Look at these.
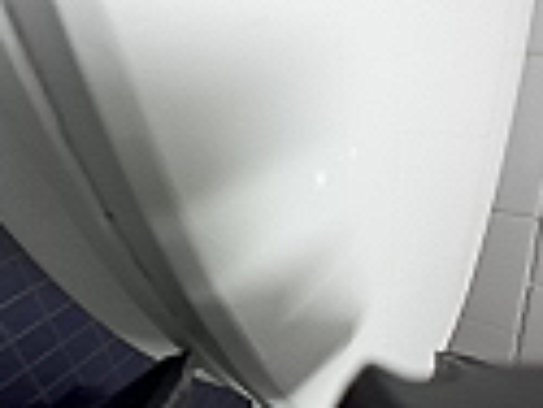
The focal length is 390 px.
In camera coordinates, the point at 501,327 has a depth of 47 centimetres.
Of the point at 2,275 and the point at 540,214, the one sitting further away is the point at 2,275.
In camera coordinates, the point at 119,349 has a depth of 61 centimetres.
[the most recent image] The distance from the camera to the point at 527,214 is 41 centimetres.
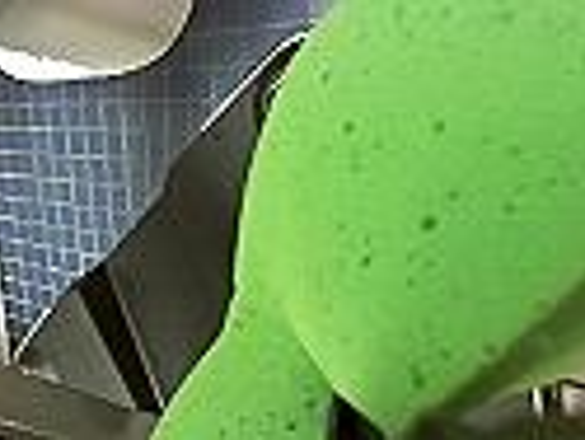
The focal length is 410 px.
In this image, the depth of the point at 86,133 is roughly 80 centimetres.
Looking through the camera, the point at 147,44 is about 65 centimetres away.
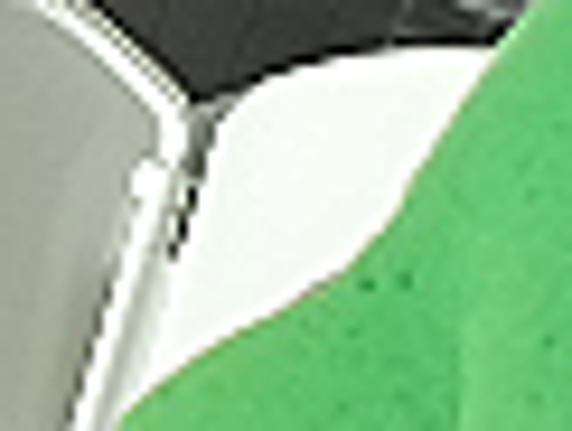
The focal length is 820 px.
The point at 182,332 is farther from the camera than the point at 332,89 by 6 centimetres.
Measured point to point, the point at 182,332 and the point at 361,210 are 12 centimetres apart.
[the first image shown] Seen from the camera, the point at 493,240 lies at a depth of 44 centimetres.
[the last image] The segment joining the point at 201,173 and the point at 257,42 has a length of 41 centimetres.
